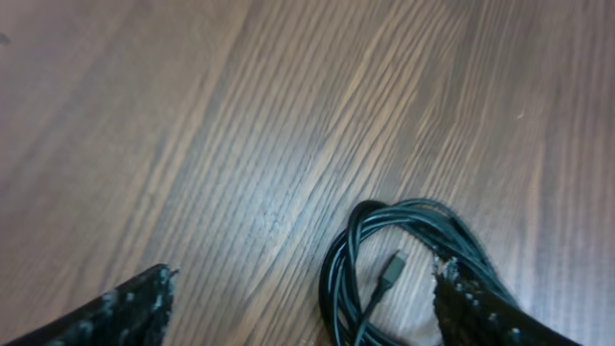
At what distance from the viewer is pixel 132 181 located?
24.3cm

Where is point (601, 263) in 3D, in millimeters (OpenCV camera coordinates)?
(215, 66, 227)

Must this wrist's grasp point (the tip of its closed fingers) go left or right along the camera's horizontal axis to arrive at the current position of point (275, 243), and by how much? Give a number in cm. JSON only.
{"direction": "left", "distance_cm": 2.4}

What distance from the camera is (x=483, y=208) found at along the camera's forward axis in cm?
23.9

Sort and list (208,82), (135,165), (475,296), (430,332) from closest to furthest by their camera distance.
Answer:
(475,296)
(430,332)
(135,165)
(208,82)

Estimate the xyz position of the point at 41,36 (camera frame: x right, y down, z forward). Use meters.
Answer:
(-0.243, -0.125, 0.282)

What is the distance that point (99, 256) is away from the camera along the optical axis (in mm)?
227

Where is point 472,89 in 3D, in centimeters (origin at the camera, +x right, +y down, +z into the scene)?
(14.1, -7.2, 26.8)

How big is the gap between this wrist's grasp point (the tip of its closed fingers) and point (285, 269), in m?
0.135

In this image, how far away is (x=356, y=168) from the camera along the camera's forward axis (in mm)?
247

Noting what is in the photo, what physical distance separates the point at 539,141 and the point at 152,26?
35.3 centimetres

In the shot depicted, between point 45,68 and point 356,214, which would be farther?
point 45,68

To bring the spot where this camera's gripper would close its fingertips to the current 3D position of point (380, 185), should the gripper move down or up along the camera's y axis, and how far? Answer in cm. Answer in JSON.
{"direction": "up", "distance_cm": 2.5}

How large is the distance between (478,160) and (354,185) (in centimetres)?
10.3

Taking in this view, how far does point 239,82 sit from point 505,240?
9.71 inches

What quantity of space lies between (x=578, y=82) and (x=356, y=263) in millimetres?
253

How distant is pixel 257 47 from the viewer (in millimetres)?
279

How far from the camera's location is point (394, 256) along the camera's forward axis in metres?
0.226

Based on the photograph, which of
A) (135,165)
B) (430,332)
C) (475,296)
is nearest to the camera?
(475,296)

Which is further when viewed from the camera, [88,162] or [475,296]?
[88,162]

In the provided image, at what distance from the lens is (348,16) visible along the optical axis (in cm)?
28.9

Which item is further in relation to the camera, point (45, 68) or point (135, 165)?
point (45, 68)

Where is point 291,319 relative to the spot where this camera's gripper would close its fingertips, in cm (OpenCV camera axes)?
(-1.1, 6.7, 12.0)

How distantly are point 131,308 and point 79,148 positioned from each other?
23.4cm

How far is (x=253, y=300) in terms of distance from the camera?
219mm

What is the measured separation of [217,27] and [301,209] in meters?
0.185

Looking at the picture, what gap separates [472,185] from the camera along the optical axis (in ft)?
0.799
